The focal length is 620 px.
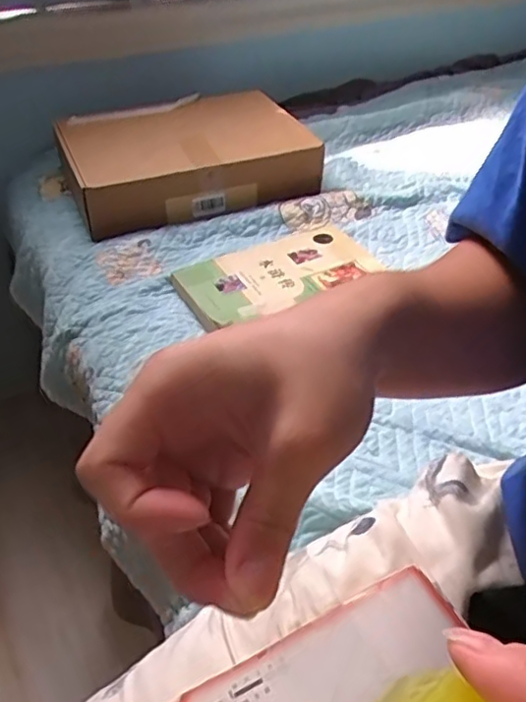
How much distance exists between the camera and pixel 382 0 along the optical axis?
1307 millimetres

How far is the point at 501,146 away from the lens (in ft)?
1.13

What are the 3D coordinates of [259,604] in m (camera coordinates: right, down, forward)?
(-0.001, 0.084, 0.209)

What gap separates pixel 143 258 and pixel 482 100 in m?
0.84

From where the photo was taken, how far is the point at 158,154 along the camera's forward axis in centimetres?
99.9

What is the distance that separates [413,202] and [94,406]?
0.57 meters

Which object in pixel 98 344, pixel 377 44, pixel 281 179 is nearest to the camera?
pixel 98 344

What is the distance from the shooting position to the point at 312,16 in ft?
4.10

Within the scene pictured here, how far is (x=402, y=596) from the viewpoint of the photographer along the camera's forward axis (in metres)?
0.34

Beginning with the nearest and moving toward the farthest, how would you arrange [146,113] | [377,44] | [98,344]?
[98,344] → [146,113] → [377,44]

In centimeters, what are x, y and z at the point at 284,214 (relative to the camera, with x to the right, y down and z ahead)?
(3.1, -19.7, 88.8)

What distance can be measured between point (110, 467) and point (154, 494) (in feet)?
0.06

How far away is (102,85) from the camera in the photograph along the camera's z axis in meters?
1.08

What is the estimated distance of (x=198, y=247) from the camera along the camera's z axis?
84.2 cm

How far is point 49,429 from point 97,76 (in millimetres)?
676

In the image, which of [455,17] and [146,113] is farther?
[455,17]

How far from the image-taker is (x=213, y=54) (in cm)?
114.6

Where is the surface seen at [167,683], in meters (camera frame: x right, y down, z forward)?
(-0.052, 0.179, 0.340)

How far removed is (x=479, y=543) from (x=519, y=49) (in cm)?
138.7

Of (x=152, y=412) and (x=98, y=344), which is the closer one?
(x=152, y=412)

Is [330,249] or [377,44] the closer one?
[330,249]

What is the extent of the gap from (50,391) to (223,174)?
38.1cm

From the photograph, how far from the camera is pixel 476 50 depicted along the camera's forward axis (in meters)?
1.40
